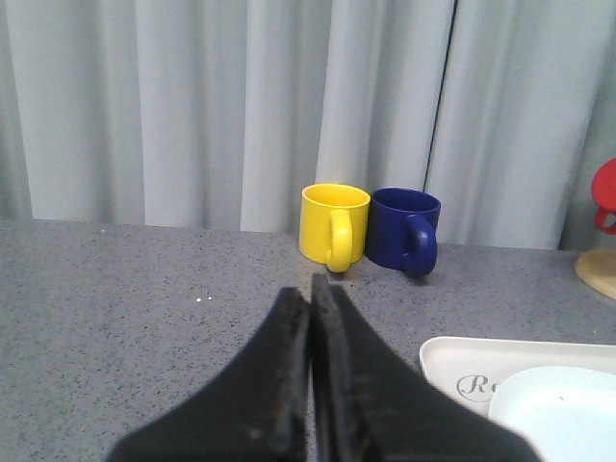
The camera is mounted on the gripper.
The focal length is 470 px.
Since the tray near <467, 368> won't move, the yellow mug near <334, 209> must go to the right in the image to meet it.
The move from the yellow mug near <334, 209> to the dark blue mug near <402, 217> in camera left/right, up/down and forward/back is 0.083 meters to the right, 0.009 meters down and 0.001 meters back.
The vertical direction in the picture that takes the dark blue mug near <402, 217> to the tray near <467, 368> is down.
